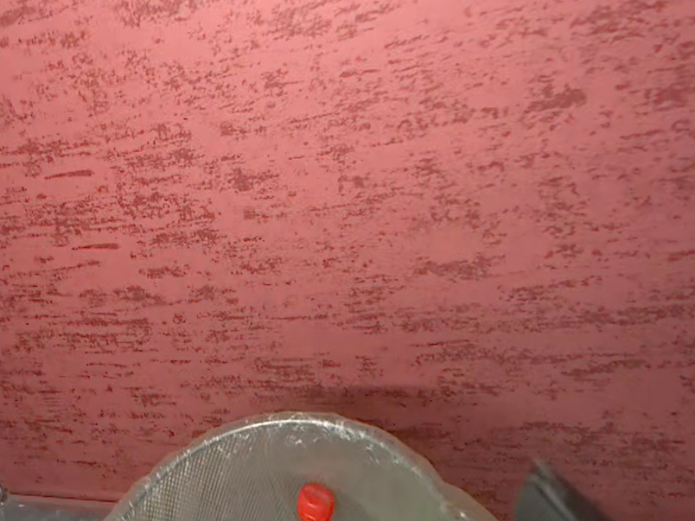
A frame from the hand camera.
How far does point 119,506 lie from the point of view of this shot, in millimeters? 469 mm
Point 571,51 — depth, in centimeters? 48.5 cm
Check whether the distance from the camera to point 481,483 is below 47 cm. No
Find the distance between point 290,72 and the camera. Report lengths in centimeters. 50.8 cm
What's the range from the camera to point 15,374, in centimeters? 76.6 cm
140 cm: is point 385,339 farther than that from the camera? No
